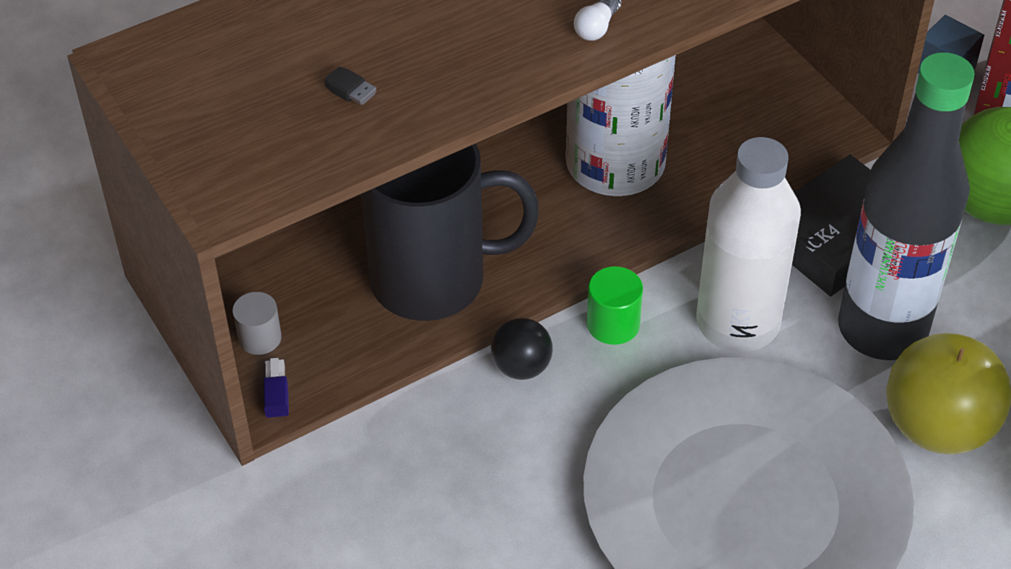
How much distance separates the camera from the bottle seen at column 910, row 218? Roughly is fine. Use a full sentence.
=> Seen from the camera, the bottle seen at column 910, row 218 lies at a depth of 108 cm.
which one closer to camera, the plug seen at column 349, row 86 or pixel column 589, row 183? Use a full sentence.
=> Between pixel column 589, row 183 and the plug seen at column 349, row 86, the nearer to the camera turns out to be the plug seen at column 349, row 86.
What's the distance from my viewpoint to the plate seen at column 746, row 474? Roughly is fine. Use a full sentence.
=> The plate seen at column 746, row 474 lies at roughly 112 cm from the camera.
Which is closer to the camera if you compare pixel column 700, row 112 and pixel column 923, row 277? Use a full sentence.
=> Of pixel column 700, row 112 and pixel column 923, row 277, the camera is closer to pixel column 923, row 277.
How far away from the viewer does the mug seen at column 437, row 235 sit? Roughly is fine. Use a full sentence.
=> Along the camera's viewing axis, the mug seen at column 437, row 235 is 113 cm out.
